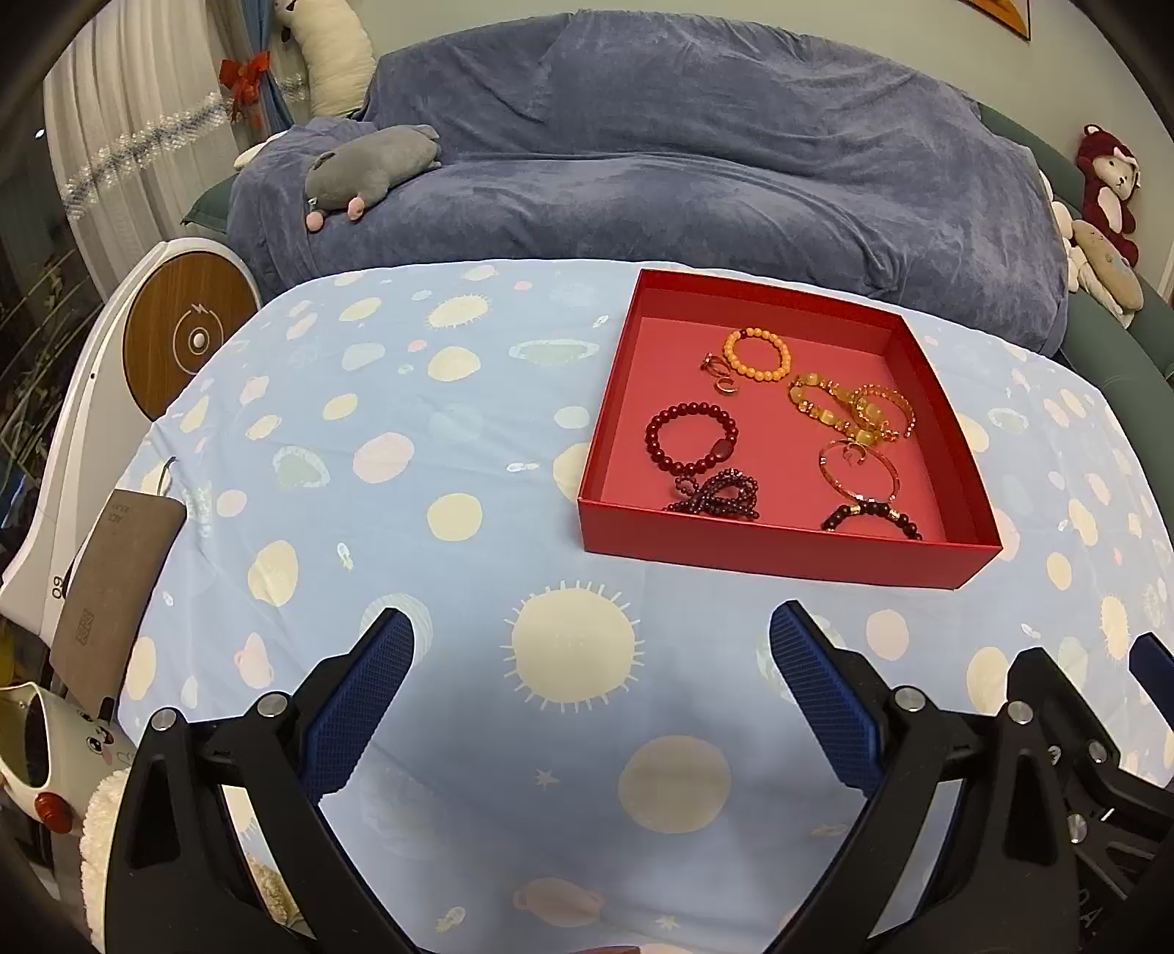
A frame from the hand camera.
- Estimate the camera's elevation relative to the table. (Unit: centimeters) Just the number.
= 21.8
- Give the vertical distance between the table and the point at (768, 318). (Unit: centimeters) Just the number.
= 2.0
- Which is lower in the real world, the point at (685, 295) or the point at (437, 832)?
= point at (437, 832)
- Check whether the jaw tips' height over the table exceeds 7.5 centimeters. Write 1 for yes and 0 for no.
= 1
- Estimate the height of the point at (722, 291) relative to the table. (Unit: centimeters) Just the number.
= 4.0
